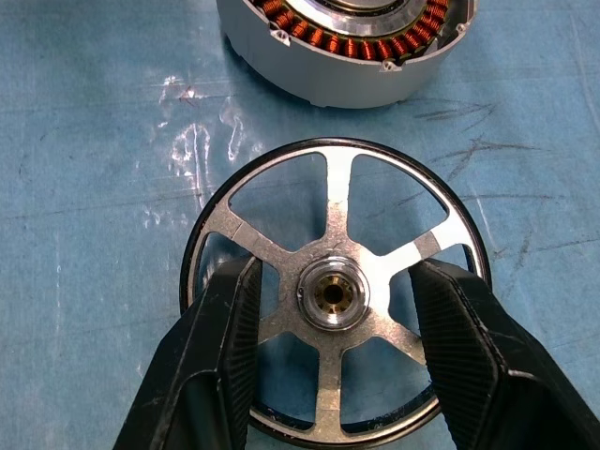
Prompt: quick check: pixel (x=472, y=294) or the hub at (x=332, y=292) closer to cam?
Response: pixel (x=472, y=294)

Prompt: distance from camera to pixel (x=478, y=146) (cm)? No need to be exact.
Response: 15

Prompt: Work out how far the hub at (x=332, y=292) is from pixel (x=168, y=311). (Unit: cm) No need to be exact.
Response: 5

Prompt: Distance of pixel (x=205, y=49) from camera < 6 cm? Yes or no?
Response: No

